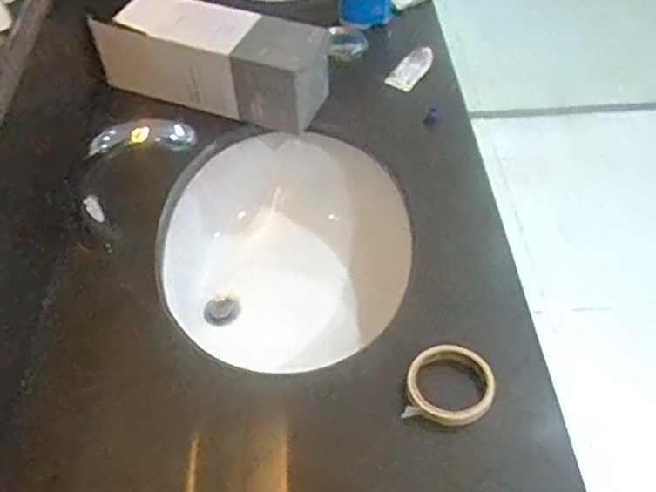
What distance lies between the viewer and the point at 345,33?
3.743ft

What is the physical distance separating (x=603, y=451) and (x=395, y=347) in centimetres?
179.9

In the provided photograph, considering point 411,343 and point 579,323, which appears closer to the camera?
point 411,343

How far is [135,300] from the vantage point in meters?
0.78

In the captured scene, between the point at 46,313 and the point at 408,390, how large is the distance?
1.417 feet

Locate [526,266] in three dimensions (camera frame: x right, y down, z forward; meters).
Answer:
(0.625, 0.063, 2.010)

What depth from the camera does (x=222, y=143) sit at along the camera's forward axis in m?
1.02

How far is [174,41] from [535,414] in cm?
69.4

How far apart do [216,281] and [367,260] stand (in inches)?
9.58

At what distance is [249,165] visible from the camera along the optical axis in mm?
1036

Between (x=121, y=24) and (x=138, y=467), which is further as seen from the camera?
(x=121, y=24)

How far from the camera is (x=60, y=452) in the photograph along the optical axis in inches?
26.98

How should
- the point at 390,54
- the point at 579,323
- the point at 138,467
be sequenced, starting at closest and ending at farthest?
the point at 138,467 → the point at 390,54 → the point at 579,323

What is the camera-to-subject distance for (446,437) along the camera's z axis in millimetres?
684

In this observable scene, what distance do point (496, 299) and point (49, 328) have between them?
0.52m

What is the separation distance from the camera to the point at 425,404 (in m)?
0.68

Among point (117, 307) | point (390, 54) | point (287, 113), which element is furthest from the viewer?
point (390, 54)

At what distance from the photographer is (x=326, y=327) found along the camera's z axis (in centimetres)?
97.9

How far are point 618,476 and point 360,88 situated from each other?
1.84m

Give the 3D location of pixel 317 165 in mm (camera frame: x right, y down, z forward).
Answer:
(-17, -127, 1017)

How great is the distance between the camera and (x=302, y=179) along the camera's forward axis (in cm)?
103.0

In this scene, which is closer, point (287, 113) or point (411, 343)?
point (411, 343)

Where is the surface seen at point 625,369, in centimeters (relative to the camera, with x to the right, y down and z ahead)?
(94.3, 39.2, 201.7)
